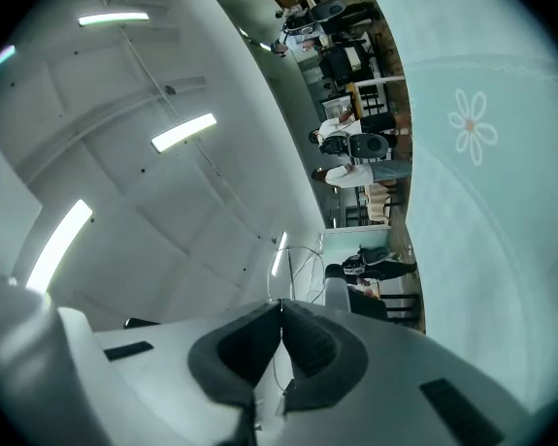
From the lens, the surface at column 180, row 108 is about 2.1 metres away.
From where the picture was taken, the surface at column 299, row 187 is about 3.9 metres away.
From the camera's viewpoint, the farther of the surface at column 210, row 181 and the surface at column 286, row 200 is the surface at column 286, row 200.
